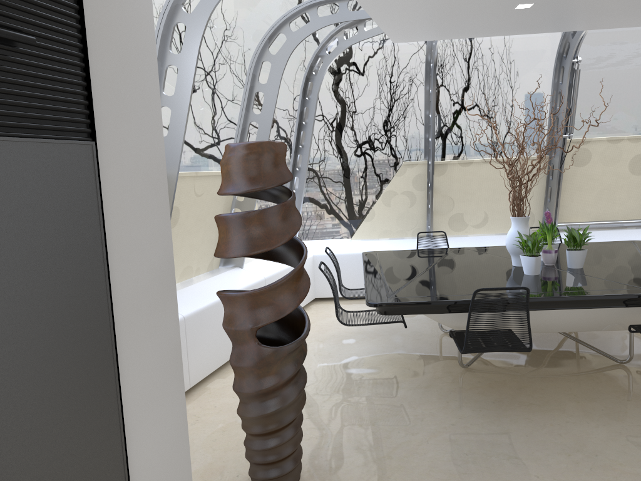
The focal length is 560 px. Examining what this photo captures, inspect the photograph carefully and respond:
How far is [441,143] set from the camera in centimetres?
708

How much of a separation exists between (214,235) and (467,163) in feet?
11.4

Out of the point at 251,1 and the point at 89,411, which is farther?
the point at 251,1

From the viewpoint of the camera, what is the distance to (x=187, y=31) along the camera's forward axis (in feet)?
12.8

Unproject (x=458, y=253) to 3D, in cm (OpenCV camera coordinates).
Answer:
(143, 13, 576)

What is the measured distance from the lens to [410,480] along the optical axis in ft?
9.77

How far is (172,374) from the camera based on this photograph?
234 cm

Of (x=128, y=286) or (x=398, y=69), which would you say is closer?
(x=128, y=286)

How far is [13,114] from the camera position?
158cm

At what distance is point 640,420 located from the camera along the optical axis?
3515mm

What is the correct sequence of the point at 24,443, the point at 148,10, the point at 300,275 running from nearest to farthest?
the point at 24,443
the point at 148,10
the point at 300,275

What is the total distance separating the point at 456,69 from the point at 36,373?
614 cm

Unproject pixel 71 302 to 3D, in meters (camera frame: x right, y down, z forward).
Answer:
(-0.80, 0.20, 1.77)

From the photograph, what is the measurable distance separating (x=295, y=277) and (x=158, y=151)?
92 centimetres

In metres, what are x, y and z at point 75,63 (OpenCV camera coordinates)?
(-0.80, -0.58, 1.82)

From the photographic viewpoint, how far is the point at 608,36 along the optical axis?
6365 millimetres

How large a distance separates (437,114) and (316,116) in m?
1.52

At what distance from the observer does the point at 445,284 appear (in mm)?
4286

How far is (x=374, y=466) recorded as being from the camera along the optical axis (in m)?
3.13

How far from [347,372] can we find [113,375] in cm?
289

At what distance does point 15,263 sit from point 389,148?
19.6ft

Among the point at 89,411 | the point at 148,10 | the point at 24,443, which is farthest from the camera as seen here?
the point at 148,10

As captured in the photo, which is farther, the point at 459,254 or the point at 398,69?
the point at 398,69
